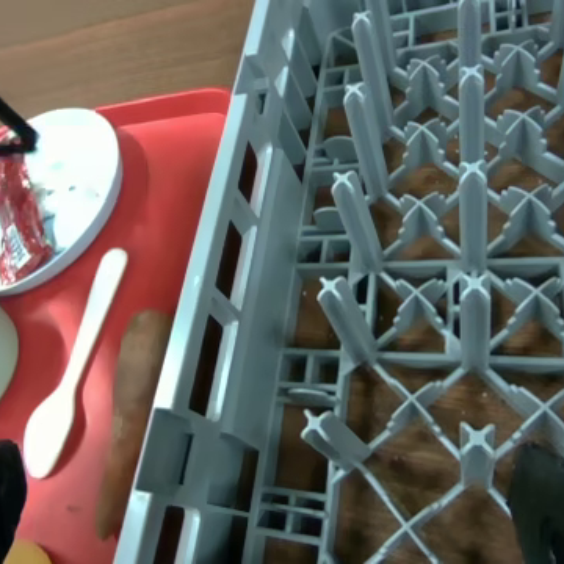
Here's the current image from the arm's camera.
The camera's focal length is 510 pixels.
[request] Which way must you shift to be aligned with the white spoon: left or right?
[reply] Left
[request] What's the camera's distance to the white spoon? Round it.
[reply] Roughly 32 cm
